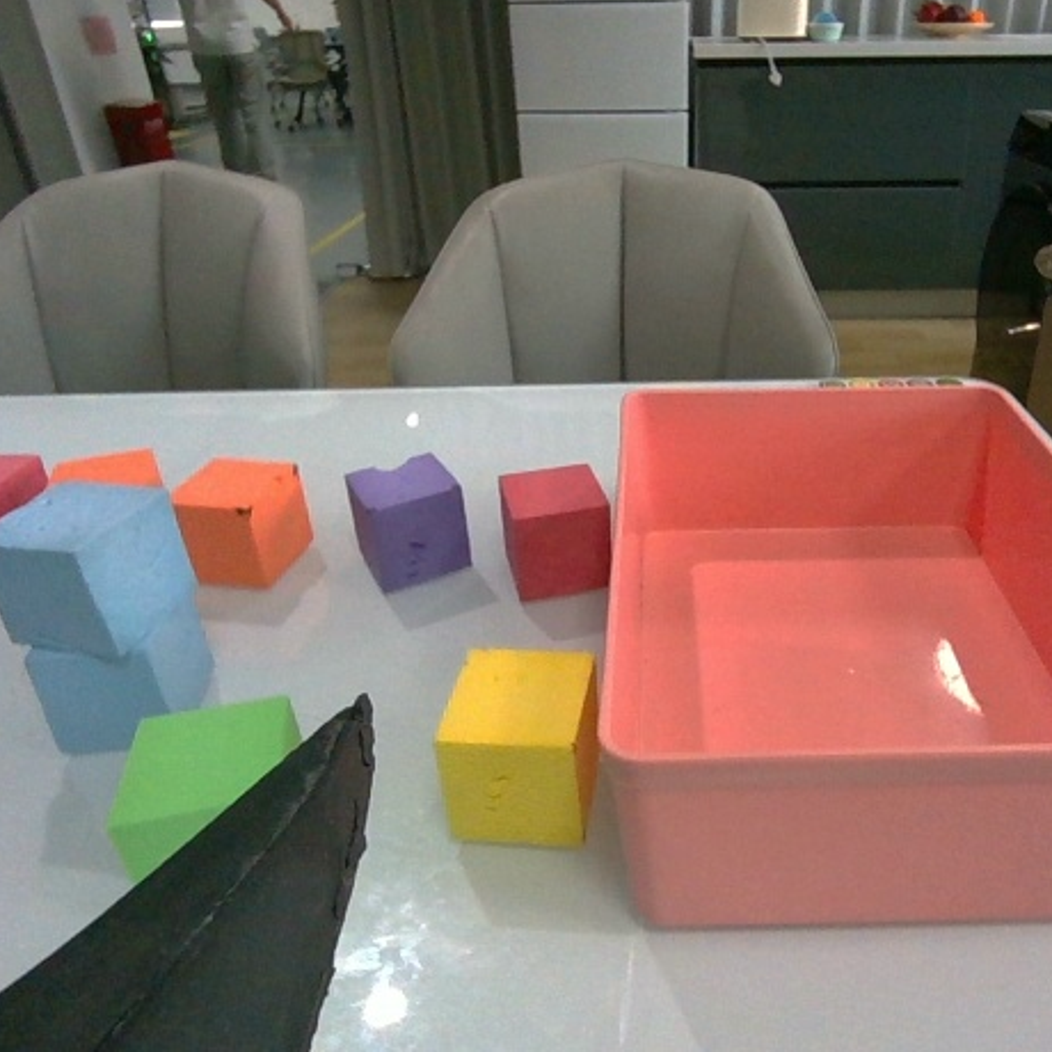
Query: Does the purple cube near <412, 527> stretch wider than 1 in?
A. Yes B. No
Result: A. Yes
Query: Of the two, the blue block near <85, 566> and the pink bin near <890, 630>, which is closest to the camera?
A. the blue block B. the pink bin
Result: A. the blue block
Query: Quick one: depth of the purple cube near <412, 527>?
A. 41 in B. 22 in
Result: B. 22 in
